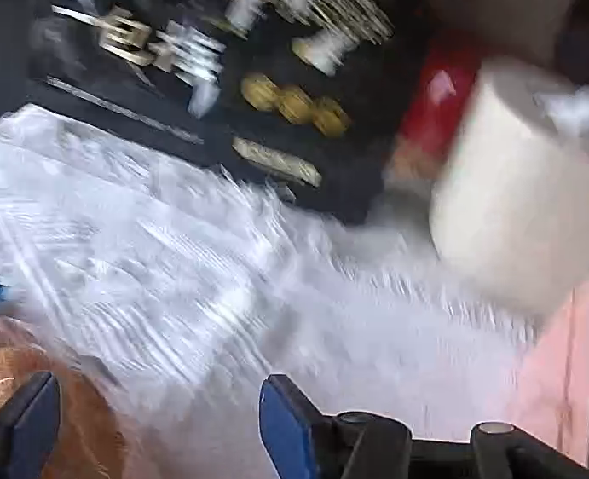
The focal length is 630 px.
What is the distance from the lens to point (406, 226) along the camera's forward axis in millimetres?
359

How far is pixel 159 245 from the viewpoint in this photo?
0.291 m

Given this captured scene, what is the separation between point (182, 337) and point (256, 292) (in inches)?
1.80

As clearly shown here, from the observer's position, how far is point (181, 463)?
20.6 centimetres

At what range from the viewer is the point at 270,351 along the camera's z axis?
258 millimetres

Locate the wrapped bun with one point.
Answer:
[87, 448]

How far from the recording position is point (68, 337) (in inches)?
9.22

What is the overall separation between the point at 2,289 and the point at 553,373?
0.750 feet

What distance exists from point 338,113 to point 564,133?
0.380 ft

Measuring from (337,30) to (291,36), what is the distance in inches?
0.96

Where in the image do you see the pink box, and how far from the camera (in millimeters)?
(567, 394), 211 millimeters

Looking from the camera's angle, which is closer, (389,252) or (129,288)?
(129,288)

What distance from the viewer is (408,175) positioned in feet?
1.328

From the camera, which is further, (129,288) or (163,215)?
(163,215)

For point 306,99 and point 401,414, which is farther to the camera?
point 306,99

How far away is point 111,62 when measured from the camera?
0.342 metres

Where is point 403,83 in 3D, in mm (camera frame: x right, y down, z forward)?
(57, -78, 312)

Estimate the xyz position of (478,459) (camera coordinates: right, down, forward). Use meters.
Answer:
(0.027, 0.031, 0.084)

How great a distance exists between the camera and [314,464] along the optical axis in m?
0.096
